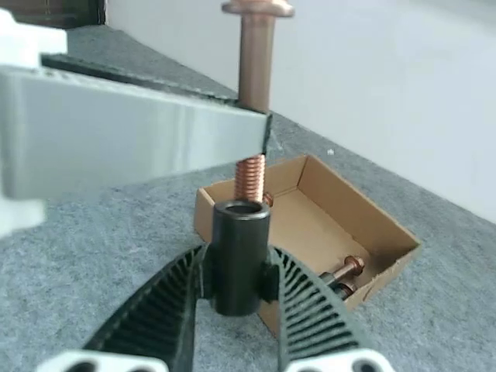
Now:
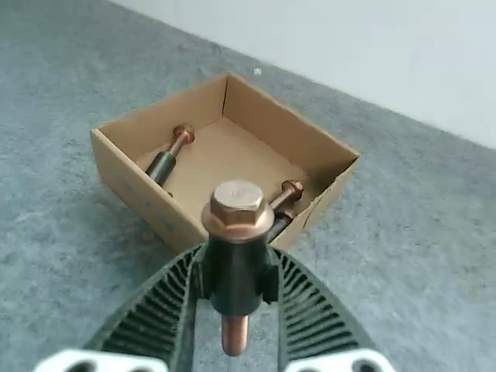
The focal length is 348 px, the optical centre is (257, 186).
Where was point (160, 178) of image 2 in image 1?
hidden
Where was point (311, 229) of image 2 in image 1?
[368, 304]
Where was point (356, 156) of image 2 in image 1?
[417, 244]
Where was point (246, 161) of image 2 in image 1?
[313, 231]
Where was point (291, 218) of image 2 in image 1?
[352, 291]
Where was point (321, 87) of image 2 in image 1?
[388, 173]
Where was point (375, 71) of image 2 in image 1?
[442, 166]
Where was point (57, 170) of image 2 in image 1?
[162, 216]
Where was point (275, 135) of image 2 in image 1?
[343, 212]
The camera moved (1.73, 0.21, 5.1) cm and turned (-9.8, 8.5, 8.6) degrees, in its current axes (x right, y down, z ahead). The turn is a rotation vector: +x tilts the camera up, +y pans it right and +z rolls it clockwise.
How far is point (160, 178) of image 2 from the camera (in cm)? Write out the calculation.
Match in image 1: hidden, so can't triangulate
Estimated depth ≈ 28.4 cm
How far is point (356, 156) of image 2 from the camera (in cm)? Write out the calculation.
Match in image 1: (417, 244)
Lens distortion: small
Without the rotation = (417, 244) rotated by (9.8, -8.5, -8.6) degrees = (359, 163)
Parallax in y = 163 - 156 = 7 px, too small to triangulate
Estimated depth ≈ 29.0 cm
